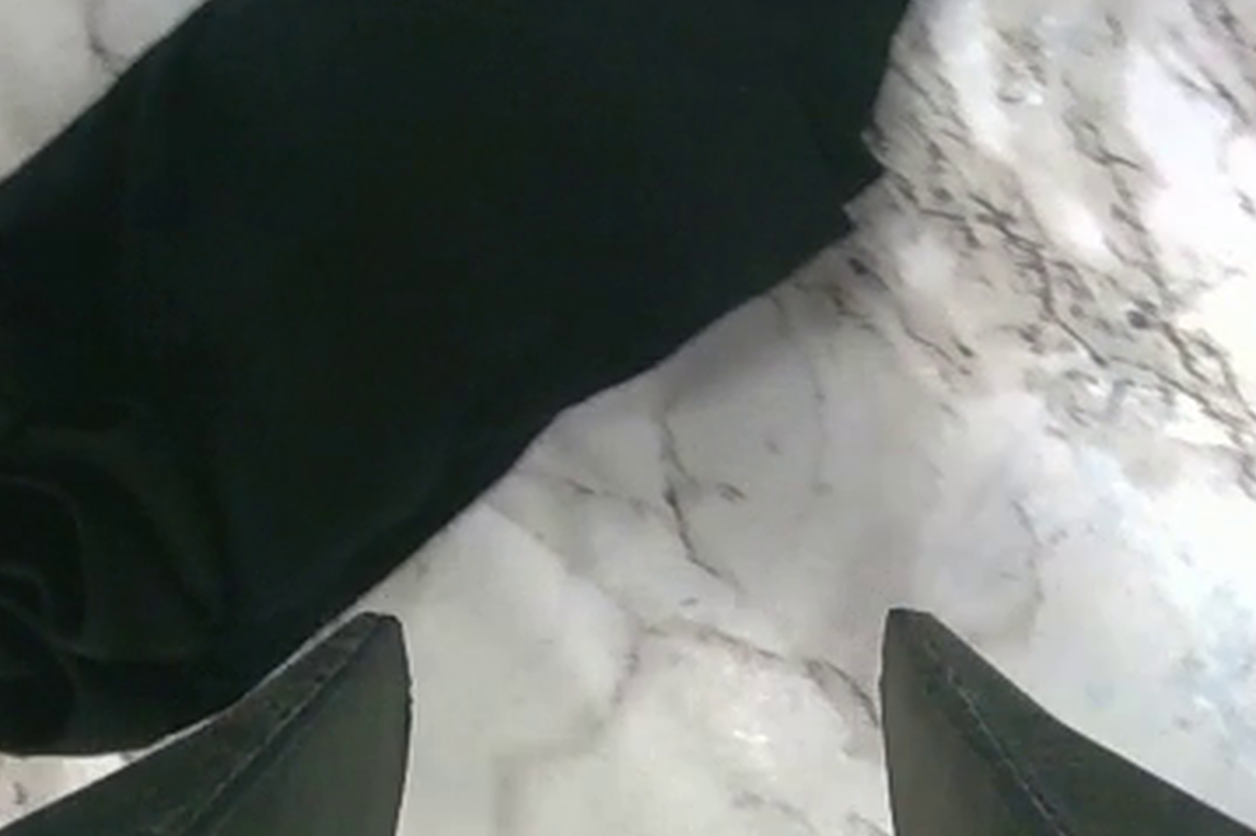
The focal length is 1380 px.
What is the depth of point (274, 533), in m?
0.223
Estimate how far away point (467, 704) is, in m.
0.246
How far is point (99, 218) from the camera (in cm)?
22.5
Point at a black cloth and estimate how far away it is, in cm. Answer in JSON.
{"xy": [526, 106], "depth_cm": 21.0}
